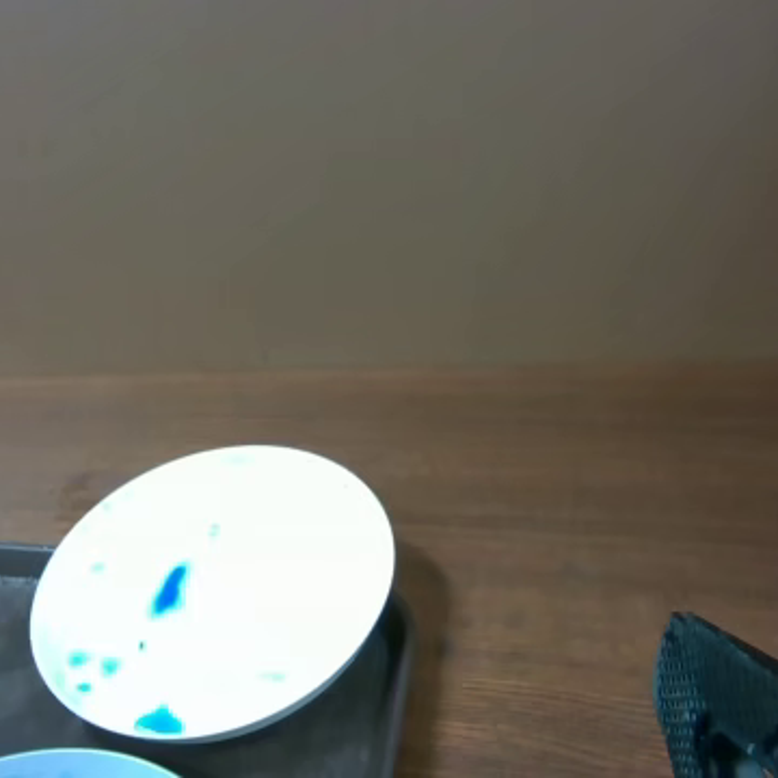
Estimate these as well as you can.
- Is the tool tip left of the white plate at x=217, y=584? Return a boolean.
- false
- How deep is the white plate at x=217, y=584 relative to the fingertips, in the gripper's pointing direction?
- approximately 219 millimeters
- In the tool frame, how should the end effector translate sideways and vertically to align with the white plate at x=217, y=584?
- 54 millimeters to the left, 176 millimeters down
